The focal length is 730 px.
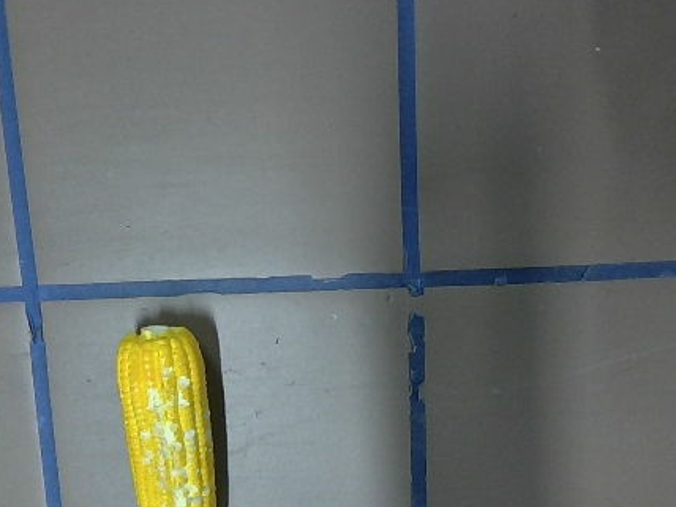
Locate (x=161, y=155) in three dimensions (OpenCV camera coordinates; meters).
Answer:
(-0.106, -0.059, 0.436)

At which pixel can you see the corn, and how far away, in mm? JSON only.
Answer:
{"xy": [171, 468], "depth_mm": 414}

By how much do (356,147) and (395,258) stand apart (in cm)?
7.1

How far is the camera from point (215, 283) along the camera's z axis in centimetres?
44.8

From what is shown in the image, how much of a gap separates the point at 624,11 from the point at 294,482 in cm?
34.6

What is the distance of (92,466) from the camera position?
0.466 m

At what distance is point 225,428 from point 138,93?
0.214 meters

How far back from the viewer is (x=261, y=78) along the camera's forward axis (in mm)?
430

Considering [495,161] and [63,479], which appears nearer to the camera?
[495,161]

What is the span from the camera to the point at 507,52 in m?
0.427

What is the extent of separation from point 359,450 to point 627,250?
8.11 inches

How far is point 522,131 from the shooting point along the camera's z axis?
0.434m

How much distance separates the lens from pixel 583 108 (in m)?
0.432

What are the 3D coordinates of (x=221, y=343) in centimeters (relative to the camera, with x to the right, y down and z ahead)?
(-7.3, 5.6, 45.3)

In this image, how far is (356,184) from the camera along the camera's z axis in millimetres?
439

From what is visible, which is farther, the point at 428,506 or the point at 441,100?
the point at 428,506

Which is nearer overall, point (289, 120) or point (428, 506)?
point (289, 120)

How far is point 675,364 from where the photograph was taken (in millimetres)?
455
